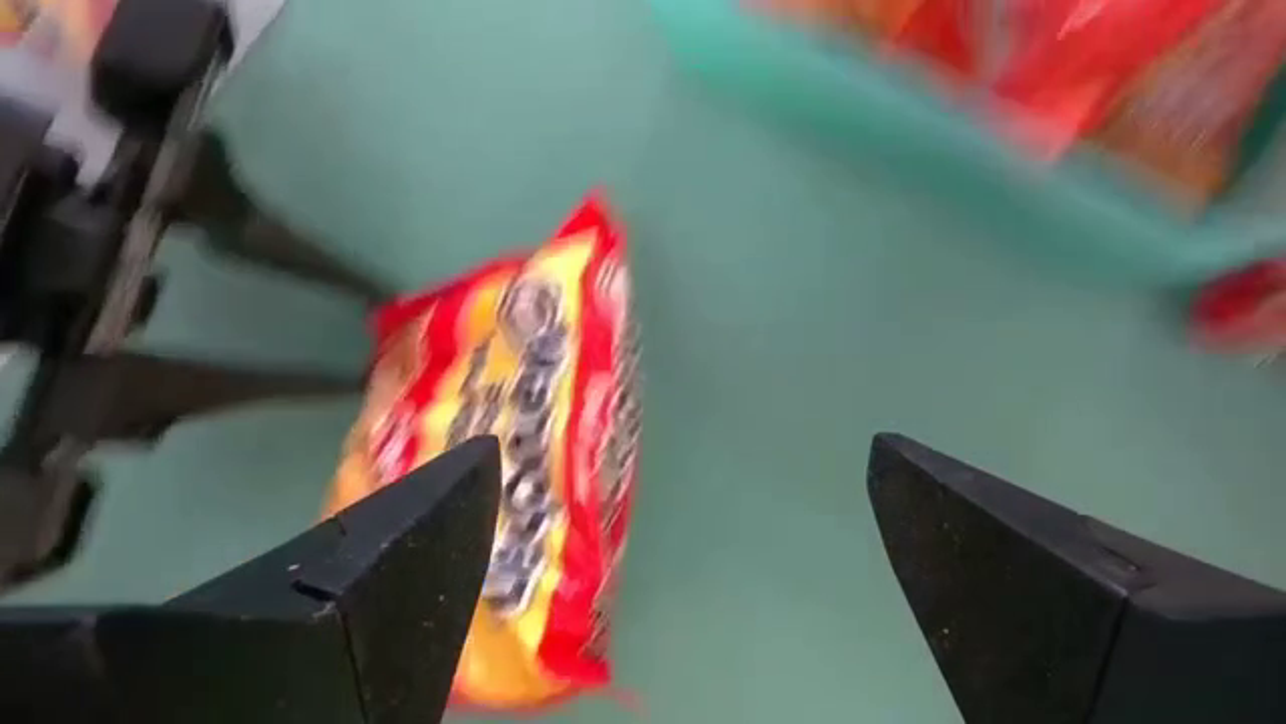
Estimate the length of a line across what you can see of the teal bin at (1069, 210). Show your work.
True span ≈ 18.1 cm
Edge pixels: (669, 38), (1240, 267)
Span in pixels = sqrt((1240 - 669)^2 + (267 - 38)^2) = 615 px
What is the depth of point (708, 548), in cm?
21.0
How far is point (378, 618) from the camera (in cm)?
6.4
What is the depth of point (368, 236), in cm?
26.1
